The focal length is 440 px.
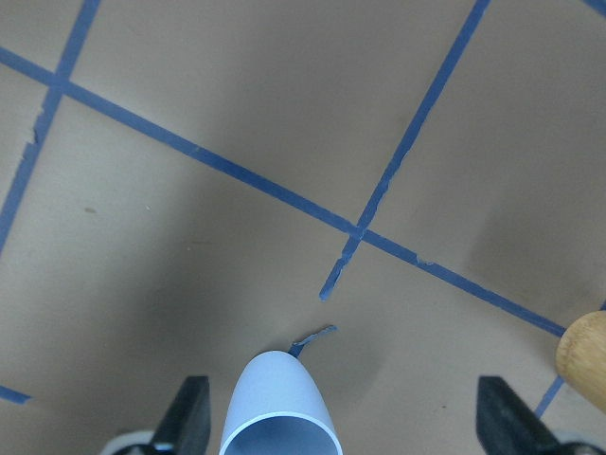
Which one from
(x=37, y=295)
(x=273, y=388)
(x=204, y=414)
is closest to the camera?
(x=204, y=414)

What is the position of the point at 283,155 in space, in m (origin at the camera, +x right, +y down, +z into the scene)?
(-0.022, -0.065, 0.403)

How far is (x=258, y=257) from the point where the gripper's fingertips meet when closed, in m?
0.264

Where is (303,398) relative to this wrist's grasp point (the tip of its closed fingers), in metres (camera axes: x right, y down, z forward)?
(-0.015, 0.071, 0.169)

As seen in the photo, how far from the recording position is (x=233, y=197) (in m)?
0.403

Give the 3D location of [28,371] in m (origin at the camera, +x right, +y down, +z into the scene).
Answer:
(-0.261, 0.135, 0.409)

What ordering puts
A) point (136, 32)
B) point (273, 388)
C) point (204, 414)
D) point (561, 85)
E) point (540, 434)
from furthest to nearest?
point (561, 85) > point (136, 32) > point (273, 388) > point (204, 414) > point (540, 434)

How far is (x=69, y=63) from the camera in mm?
367

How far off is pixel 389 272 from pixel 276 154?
160mm

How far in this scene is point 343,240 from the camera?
0.423 m

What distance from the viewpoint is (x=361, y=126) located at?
0.408m

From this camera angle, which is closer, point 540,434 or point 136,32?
point 540,434

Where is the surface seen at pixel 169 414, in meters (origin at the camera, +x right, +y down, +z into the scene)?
(-0.037, 0.051, 0.120)

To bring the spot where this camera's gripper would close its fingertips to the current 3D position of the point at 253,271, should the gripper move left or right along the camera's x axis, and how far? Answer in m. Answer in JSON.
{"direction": "left", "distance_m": 0.063}

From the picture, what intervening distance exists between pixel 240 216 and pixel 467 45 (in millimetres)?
264

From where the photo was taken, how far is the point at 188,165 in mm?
393

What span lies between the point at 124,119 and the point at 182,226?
0.342ft

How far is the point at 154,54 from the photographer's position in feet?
1.233

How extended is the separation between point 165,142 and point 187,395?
0.299 metres

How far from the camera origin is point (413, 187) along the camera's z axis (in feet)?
1.389

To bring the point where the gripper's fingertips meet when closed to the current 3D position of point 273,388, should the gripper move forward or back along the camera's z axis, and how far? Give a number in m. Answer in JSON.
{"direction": "forward", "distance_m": 0.180}

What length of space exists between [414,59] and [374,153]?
9.2cm

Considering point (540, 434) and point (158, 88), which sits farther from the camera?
point (158, 88)

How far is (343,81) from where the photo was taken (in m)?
0.399

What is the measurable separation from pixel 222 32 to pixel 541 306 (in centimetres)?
41.6

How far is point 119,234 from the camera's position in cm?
39.7

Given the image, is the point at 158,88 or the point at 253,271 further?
the point at 253,271
